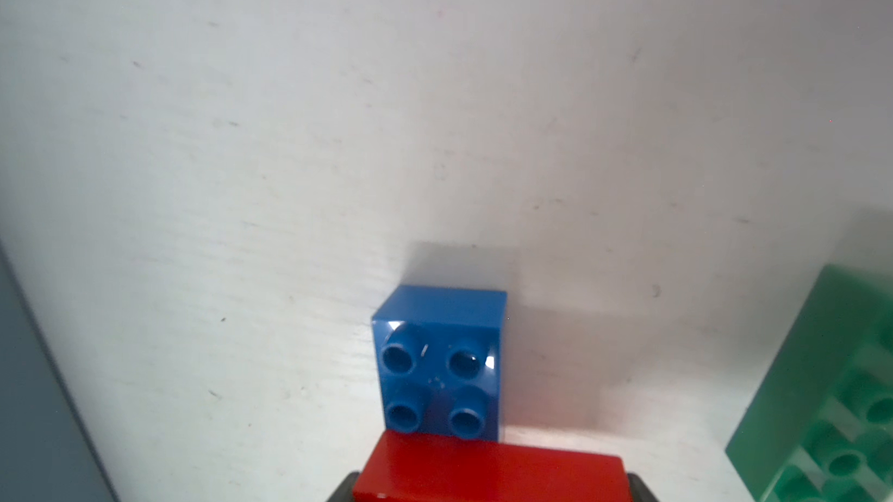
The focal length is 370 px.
If you stood facing the lens, would the green oblong brick at (845,413) be on your right compared to the blue square brick at (442,367)? No.
In a photo editor, should I drag the green oblong brick at (845,413) right or left to bring it horizontally closer to the blue square brick at (442,367)? Left.
